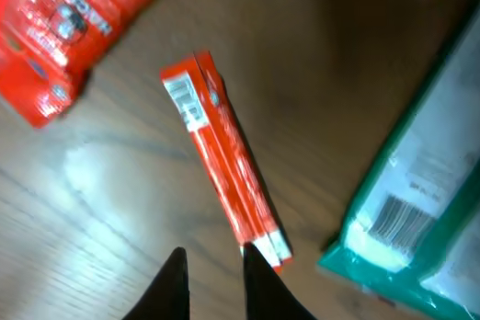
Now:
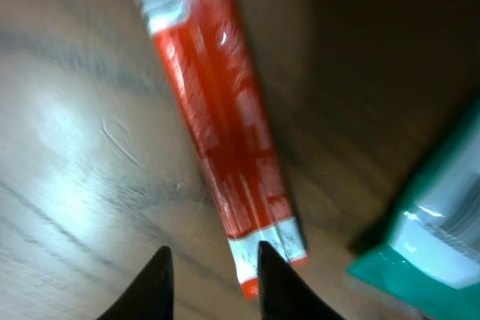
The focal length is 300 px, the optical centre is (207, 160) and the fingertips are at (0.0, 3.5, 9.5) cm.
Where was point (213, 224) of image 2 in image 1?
[228, 237]
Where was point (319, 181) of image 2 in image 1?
[292, 205]
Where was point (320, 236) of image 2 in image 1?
[299, 242]
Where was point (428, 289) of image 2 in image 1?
[376, 274]
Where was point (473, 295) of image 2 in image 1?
[407, 277]
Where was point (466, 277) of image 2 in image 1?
[398, 263]
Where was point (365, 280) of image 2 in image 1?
[332, 269]
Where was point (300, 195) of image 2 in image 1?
[282, 214]
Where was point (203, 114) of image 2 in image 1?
[218, 171]
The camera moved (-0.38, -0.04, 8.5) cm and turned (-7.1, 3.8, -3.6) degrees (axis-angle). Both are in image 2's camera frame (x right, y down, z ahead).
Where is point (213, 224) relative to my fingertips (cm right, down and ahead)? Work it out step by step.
Match in image 1: (228, 237)
Lens distortion: small
With the camera's turn undone = (228, 237) rotated by (7.1, -3.8, 3.6) degrees = (204, 199)
Parallax in y = 199 - 224 = -25 px
Pixels from centre = 199 - 160 = 39 px
Depth = (focal length * move down - pixels from centre * move ahead) / parallax = (300 * (-0.04) - 39 * 8.5) / (-25) = (-12 - 331.5) / (-25) = -343.5 / (-25) = 13.7 cm
Right of the camera = (x - centre x) * depth / focal length = (213 - 207) * 13.7 / 300 = 0.3 cm
Down from the camera = (y - centre y) * depth / focal length = (224 - 160) * 13.7 / 300 = 2.9 cm
From the fingertips = (right, down, depth) - fingertips = (0.3, 2.9, 13.7) - (0.0, 3.5, 9.5) = (0.3, -0.6, 4.2) cm
If I closed now, would that point be between the fingertips? no
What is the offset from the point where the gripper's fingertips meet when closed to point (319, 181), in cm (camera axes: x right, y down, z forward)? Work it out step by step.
Match in image 1: (292, 205)
Lens distortion: small
With the camera's turn undone = (292, 205) rotated by (7.1, -3.8, 3.6) degrees = (268, 172)
Parallax in x = 268 - 319 = -51 px
Pixels from centre = 268 - 207 = 61 px
Depth = (focal length * move right - pixels from centre * move ahead) / parallax = (300 * (-0.38) - 61 * 8.5) / (-51) = (-114 - 518.5) / (-51) = -632.5 / (-51) = 12.4 cm
Right of the camera = (x - centre x) * depth / focal length = (319 - 207) * 12.4 / 300 = 4.6 cm
Down from the camera = (y - centre y) * depth / focal length = (181 - 160) * 12.4 / 300 = 0.9 cm
From the fingertips = (right, down, depth) - fingertips = (4.6, 0.9, 12.4) - (0.0, 3.5, 9.5) = (4.6, -2.6, 2.9) cm
If I closed now, would that point be between the fingertips? no
